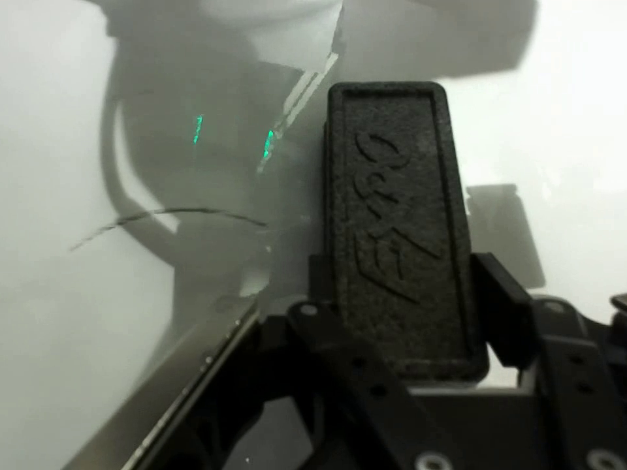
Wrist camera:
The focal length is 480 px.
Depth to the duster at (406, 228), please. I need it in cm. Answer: Around 15.8 cm.
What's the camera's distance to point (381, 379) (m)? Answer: It's 0.090 m away.
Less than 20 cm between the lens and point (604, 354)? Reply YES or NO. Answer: YES.
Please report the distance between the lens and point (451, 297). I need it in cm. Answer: The camera is 14.7 cm from point (451, 297).
